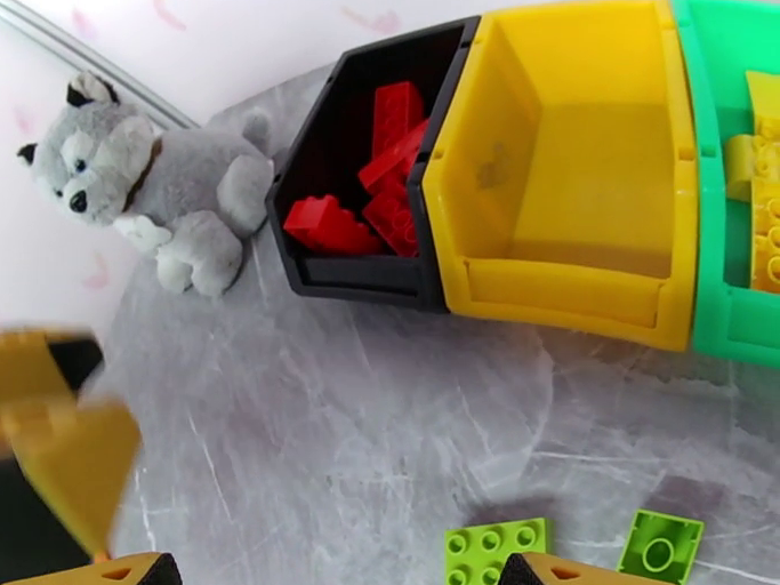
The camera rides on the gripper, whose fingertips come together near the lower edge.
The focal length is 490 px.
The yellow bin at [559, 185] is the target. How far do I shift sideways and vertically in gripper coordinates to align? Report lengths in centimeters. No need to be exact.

Go 13 cm right and 5 cm up.

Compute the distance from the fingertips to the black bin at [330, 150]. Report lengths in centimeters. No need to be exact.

I'd put it at 28 cm.

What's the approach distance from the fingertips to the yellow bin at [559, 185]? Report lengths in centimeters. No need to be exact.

About 20 cm.

